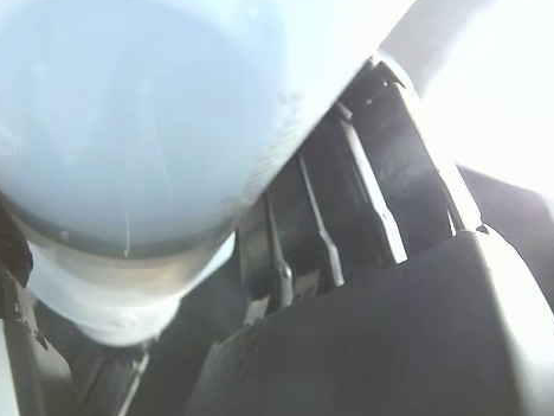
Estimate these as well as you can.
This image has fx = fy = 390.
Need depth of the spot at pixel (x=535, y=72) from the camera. About 44.2 centimetres from the camera.
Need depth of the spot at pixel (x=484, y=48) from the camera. About 43.7 centimetres from the camera.
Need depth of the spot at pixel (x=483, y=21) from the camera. About 41.8 centimetres from the camera.
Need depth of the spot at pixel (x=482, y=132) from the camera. About 51.3 centimetres from the camera.
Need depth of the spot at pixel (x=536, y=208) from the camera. About 58.1 centimetres from the camera.
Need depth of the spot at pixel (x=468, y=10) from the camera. About 41.4 centimetres from the camera.
